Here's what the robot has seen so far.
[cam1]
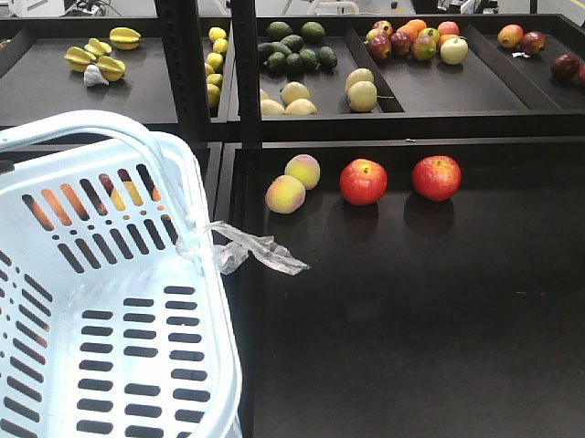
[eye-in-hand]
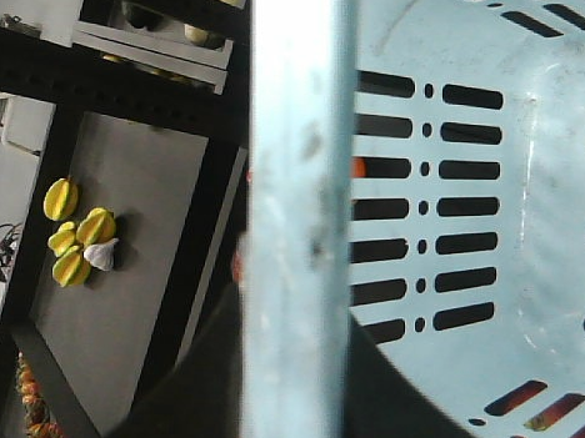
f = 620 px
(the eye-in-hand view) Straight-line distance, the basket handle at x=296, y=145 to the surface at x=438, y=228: 8.3 in.
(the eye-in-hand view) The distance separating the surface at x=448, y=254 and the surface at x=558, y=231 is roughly 2.3 in.
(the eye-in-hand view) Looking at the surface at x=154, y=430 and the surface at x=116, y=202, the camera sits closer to the surface at x=154, y=430.
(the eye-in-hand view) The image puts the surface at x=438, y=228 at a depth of 10.9 in.
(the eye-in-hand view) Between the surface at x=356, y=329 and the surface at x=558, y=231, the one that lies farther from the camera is the surface at x=558, y=231.
